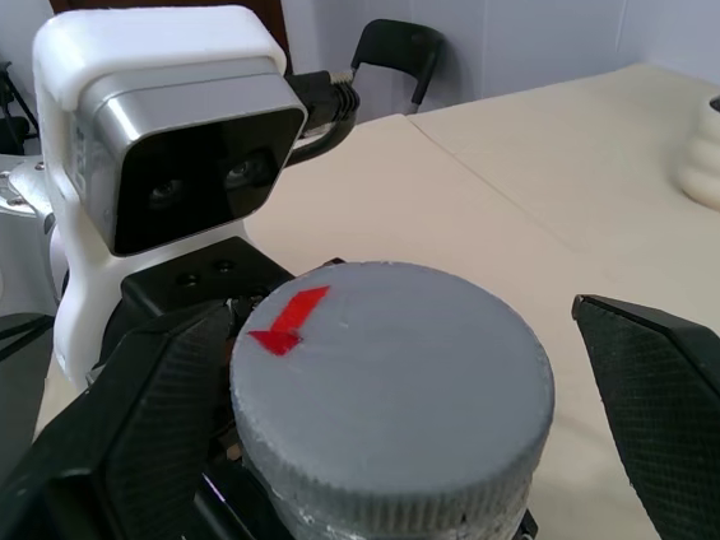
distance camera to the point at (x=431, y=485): 58 millimetres
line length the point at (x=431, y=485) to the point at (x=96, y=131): 78 millimetres
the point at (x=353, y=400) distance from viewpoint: 66 millimetres
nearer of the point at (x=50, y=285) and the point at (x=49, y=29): the point at (x=49, y=29)
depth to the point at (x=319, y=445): 62 millimetres
